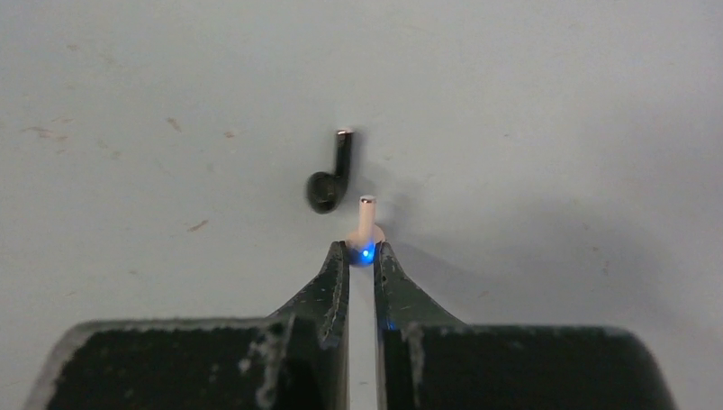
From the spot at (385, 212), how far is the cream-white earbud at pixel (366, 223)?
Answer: About 1.1 centimetres apart.
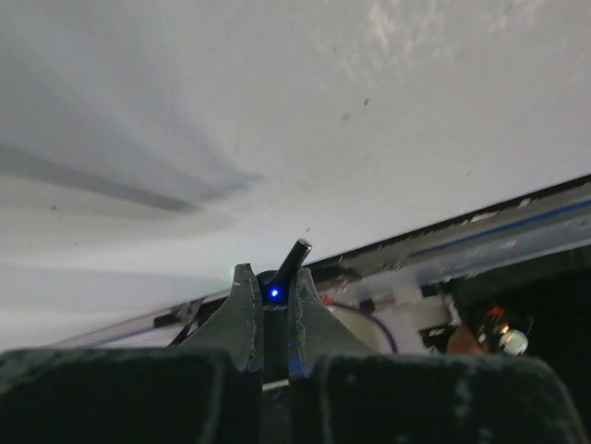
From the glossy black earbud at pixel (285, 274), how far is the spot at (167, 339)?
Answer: About 33.9 centimetres apart.
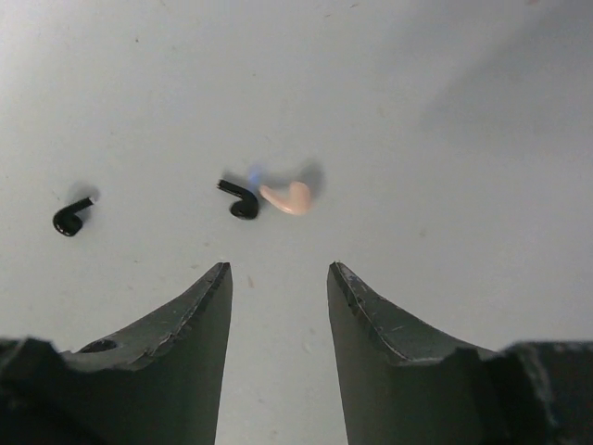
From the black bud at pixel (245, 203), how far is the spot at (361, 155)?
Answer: About 7.2 centimetres apart.
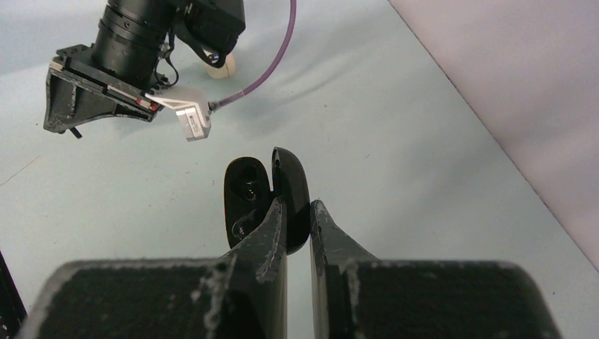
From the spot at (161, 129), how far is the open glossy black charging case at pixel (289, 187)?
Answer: About 34.6 centimetres apart.
